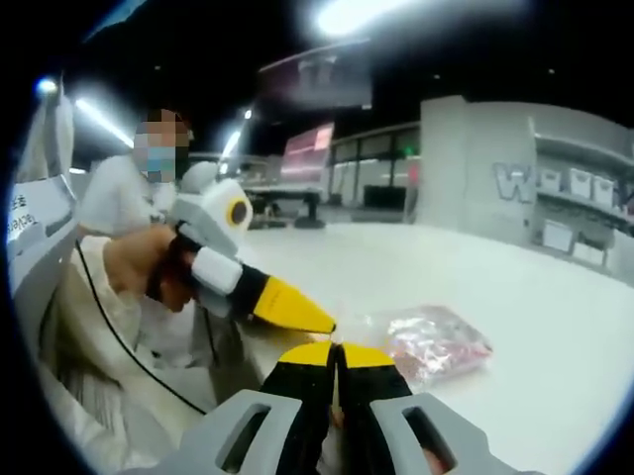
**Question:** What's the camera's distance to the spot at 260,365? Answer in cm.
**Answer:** ~11 cm

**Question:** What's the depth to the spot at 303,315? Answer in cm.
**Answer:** ~13 cm

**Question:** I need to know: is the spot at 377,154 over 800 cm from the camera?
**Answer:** no

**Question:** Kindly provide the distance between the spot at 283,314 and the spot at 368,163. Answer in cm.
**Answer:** ~434 cm

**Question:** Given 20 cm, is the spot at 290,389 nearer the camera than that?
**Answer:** yes

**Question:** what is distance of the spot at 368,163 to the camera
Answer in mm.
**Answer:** ~4012 mm

